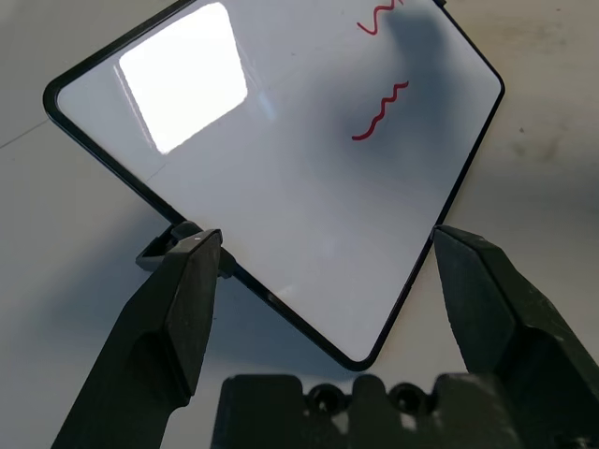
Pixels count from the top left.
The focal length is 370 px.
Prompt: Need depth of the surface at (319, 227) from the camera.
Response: 122 millimeters

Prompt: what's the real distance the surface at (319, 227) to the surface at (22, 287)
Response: 152 millimeters

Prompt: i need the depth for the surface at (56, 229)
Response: 184 millimeters

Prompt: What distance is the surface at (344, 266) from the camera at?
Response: 123 millimeters

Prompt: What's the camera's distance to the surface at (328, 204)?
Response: 126 millimeters

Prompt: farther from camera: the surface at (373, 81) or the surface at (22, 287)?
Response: the surface at (22, 287)

